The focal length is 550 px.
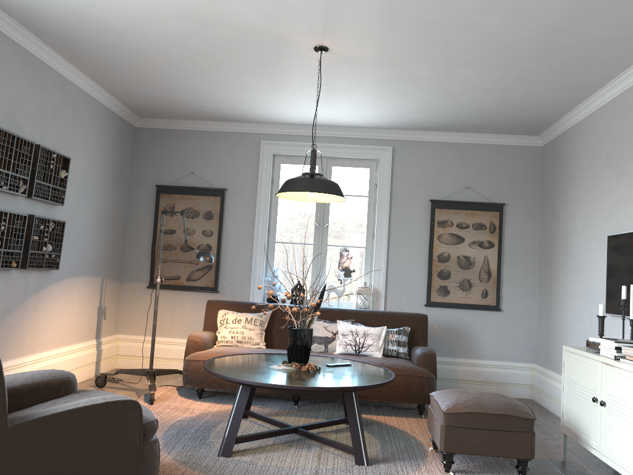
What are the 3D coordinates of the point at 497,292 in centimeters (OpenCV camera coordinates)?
(189, 62, 574)

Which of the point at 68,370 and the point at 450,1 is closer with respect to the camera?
the point at 450,1

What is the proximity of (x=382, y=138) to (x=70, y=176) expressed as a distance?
10.3 ft

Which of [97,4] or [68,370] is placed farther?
[68,370]

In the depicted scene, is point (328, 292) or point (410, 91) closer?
point (410, 91)

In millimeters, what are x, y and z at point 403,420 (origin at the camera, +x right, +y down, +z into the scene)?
(695, 1490, 4386)

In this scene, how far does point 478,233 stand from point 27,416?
4.70 meters

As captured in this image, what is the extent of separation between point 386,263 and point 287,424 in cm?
246

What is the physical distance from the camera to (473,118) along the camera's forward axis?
5.33 m

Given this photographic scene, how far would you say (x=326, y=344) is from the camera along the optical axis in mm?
4962

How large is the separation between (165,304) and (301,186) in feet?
9.80

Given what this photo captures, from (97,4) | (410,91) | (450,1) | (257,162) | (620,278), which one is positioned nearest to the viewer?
(450,1)

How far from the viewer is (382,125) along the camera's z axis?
5.78 metres

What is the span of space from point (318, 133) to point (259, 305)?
78.8 inches

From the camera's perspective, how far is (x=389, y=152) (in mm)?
5927

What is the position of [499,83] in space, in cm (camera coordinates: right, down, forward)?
(146, -120, 437)

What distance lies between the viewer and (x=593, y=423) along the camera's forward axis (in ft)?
10.6

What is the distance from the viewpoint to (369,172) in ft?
19.7

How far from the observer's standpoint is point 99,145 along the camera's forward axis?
5310 mm

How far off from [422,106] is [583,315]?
90.6 inches

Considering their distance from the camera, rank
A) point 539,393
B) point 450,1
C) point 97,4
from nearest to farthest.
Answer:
point 450,1
point 97,4
point 539,393

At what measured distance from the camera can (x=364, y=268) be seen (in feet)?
19.4

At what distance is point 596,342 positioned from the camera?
11.6 ft
